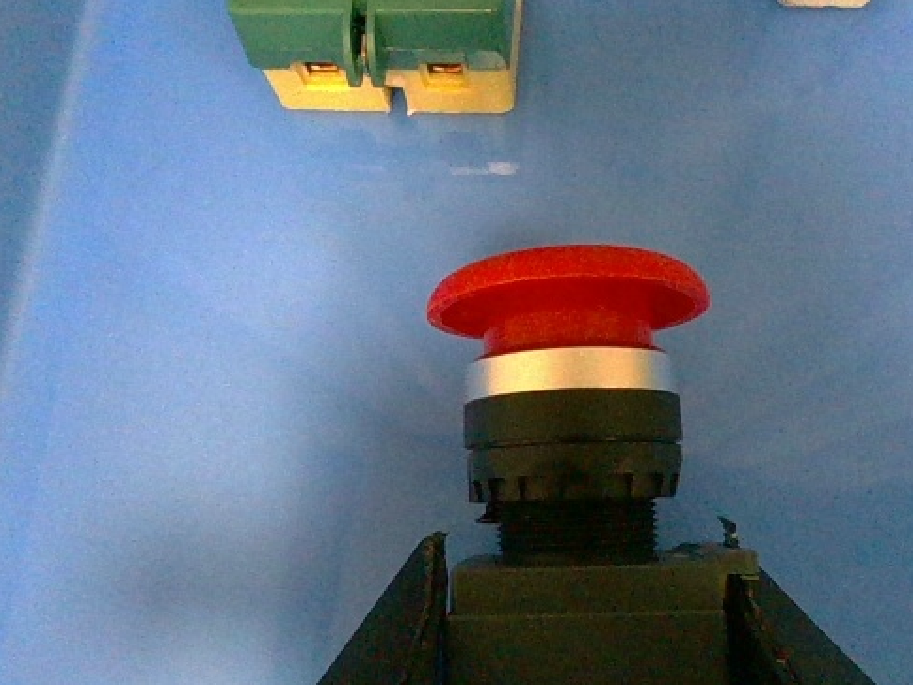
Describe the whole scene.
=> A red mushroom-shaped push button with a silver ring and a black threaded body stands out against a smooth blue surface, with dark gripper jaws around its base. A green and cream component lies at the top, and a small piece of another pale object shows at the top right edge.
Give me the width of the object near x=569, y=303, please. I need it in centimetres. Leave out the unit.
=> 1.1
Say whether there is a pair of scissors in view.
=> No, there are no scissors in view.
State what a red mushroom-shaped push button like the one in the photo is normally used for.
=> Stopping a machine in an emergency.
Give me the depth of the object near x=569, y=303. I need it in centimetres. Leave out the unit.
=> 9.0
What's your best estimate of how long the object near x=569, y=303 is, in centimetres? Leave out the unit.
=> 3.4
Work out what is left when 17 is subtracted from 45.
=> 28
